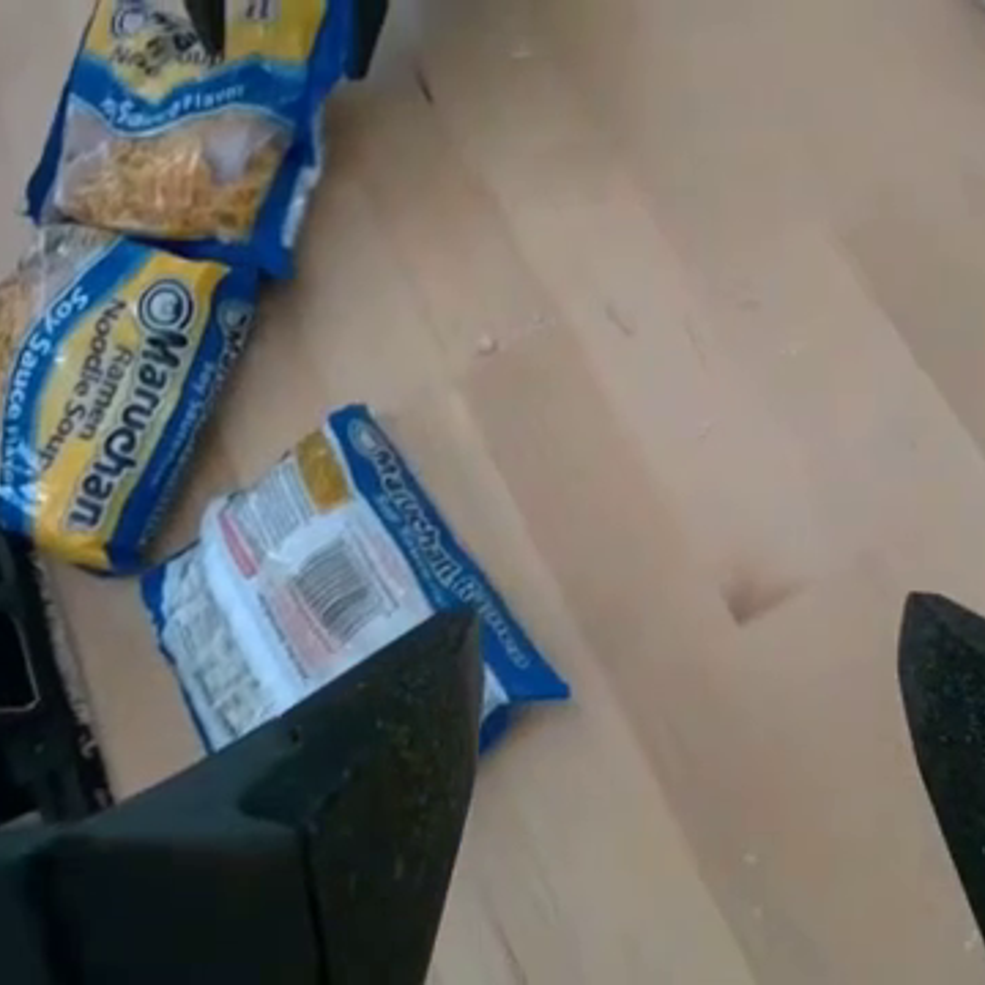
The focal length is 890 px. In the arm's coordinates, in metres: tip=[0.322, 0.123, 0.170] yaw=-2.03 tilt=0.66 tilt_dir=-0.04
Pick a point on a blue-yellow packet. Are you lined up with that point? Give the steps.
Blue-yellow packet: pixel (181, 146)
Spot straight below the gripper: (818, 680)
Offset right in the image ≈ -0.234 m
Offset up in the image ≈ 0.211 m
Image right, in the arm's axes = (cos(yaw), sin(yaw)) = (cos(-2.03), sin(-2.03)) = (-0.443, -0.896)
Image up, in the arm's axes = (-sin(yaw), cos(yaw)) = (0.896, -0.443)
Move = offset right * image right + offset up * image up = -0.234 * (-0.443, -0.896) + 0.211 * (0.896, -0.443) = (0.293, 0.116) m
New position = tip + move = (0.322, 0.123) + (0.293, 0.116) = (0.615, 0.239) m
Distance to move = sqrt(0.293^2 + 0.116^2) = 0.315 m
Lined up (within 0.02 m)? 0.315 >= 0.02, so no
